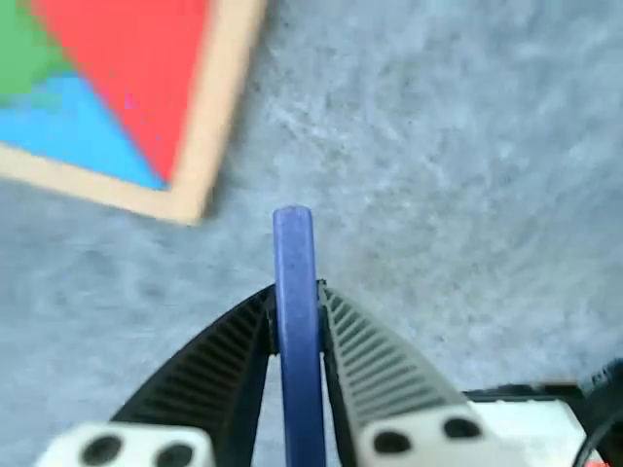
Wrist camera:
Q: what is distance between the square wooden tray near (209, 146) and pixel (149, 264)
Measure in centimetres. No need to be exact. Write numbers in words.
A: Five centimetres.
Q: How far is pixel (261, 366) from pixel (330, 121), in centimetres? No need to be exact. Write numbers in words.
A: Seven centimetres.
Q: Could you tell me how far apart pixel (260, 167) and pixel (182, 281) really are, in centimetres? No need to be exact. Write numbers in words.
A: Five centimetres.
Q: How far is pixel (260, 167) from me, looking through this camera, in centimetres? No need to be exact. Write numbers in words.
A: Thirteen centimetres.
Q: Has pixel (149, 264) got more than 30 centimetres of space between it and the camera?
A: No.
Q: Report the depth value at the square wooden tray near (209, 146). Measure in centimetres. No need to be exact. Write numbers in words.
A: Twelve centimetres.
Q: is pixel (261, 366) behind pixel (182, 281) depth-wise
A: No.
Q: Give me the range from the camera to pixel (435, 112). Measure in centimetres. No need to be exact. Write numbers in words.
A: Twelve centimetres.
